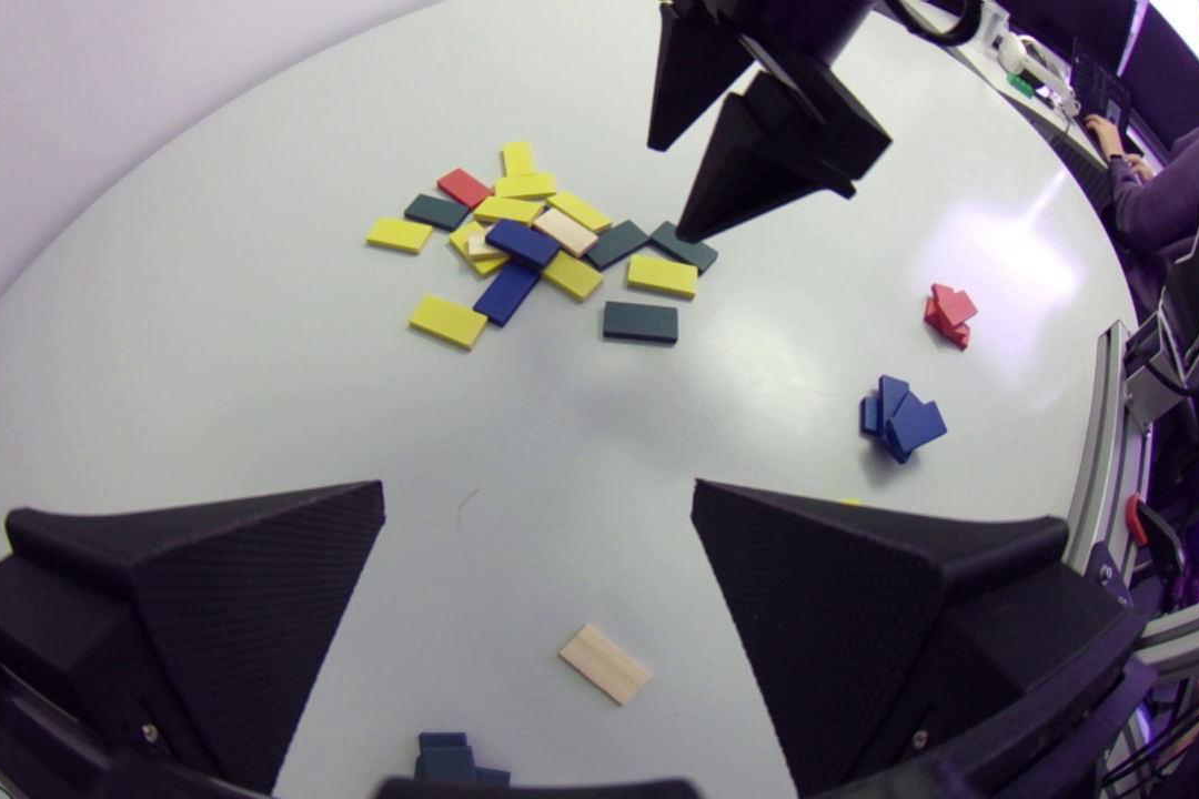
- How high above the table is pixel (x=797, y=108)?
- 16.3 cm
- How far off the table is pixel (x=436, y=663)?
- 0.0 cm
